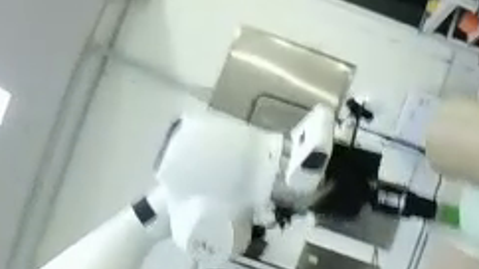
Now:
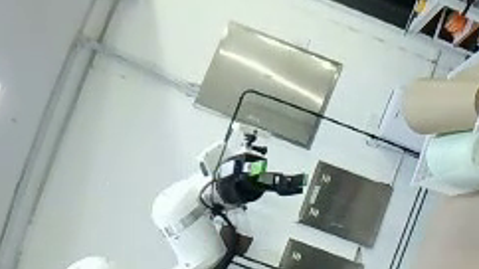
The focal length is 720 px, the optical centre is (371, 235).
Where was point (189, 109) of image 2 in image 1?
[202, 113]
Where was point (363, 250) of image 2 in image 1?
[380, 252]
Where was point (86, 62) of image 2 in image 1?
[97, 68]
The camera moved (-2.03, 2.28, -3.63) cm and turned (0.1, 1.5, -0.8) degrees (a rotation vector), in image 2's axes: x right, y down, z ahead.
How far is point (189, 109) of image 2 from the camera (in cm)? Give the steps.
In image 1: (202, 113)
Lens distortion: too large to triangulate
Depth by eye ≈ 434.5 cm
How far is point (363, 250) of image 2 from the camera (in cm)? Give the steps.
In image 1: (380, 252)
Lens distortion: small
Corrected for the turn = (380, 252) rotated by (-0.1, -1.5, 0.8) degrees = (361, 253)
Shift in y = 253 - 250 = 3 px, too small to triangulate
Depth by eye ≈ 449.0 cm
